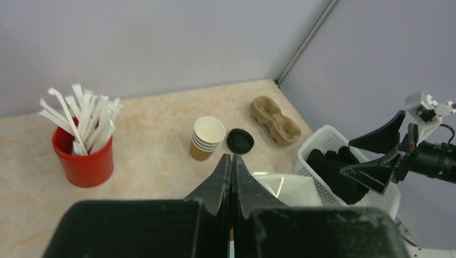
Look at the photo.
A gripper closing on the black lid at (240, 139) needs an opening of about 9 centimetres.
